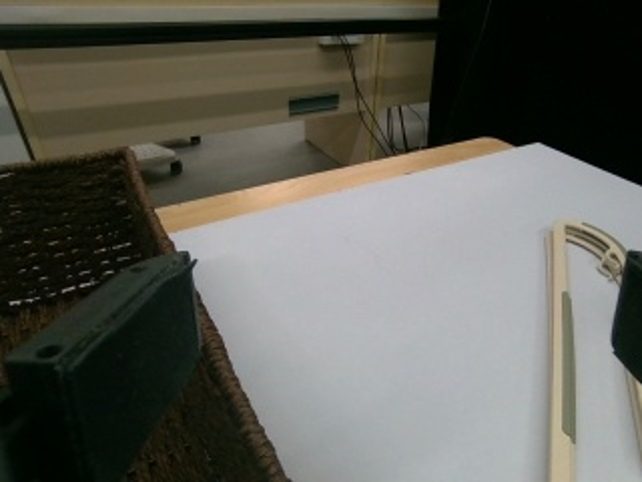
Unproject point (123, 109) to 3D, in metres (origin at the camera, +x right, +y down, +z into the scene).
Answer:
(-0.595, -0.400, 1.374)

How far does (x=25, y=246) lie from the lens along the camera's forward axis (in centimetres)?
34.6

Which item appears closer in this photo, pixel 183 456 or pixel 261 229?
pixel 183 456

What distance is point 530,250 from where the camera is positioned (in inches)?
17.39

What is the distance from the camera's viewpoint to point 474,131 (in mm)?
1489

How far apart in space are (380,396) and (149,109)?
135.1 centimetres

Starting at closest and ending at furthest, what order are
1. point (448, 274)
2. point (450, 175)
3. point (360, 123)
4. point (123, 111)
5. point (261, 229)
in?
point (448, 274), point (261, 229), point (450, 175), point (123, 111), point (360, 123)

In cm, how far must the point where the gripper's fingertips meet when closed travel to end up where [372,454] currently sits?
19.2

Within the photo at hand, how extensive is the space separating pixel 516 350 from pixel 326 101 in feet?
4.780

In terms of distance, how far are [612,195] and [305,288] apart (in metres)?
0.440

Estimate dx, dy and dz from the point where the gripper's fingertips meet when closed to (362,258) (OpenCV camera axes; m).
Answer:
(0.022, 0.009, 0.317)

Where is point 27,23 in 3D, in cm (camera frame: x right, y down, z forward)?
(-71.7, -53.5, 113.1)

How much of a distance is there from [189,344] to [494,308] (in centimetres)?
33.2

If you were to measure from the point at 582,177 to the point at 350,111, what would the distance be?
1.229 meters

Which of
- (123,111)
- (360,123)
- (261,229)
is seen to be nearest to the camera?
(261,229)

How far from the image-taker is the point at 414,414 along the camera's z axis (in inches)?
11.14

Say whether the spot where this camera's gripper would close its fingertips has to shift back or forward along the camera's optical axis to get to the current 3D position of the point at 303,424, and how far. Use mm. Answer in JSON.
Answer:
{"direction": "forward", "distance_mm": 167}

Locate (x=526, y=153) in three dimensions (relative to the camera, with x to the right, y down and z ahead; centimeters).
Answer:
(32.6, -13.8, 66.2)

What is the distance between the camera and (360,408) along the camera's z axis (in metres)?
0.288

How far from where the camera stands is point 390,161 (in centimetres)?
67.1

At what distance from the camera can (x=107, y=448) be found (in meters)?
0.065

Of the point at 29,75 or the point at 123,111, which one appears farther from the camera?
the point at 123,111

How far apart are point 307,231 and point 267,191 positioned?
13.7 cm

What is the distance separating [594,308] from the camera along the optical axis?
366mm

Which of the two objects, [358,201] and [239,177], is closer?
[358,201]

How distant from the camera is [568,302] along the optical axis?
368mm

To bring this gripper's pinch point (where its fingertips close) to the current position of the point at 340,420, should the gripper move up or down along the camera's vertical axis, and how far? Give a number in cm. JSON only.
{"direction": "down", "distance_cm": 10.9}
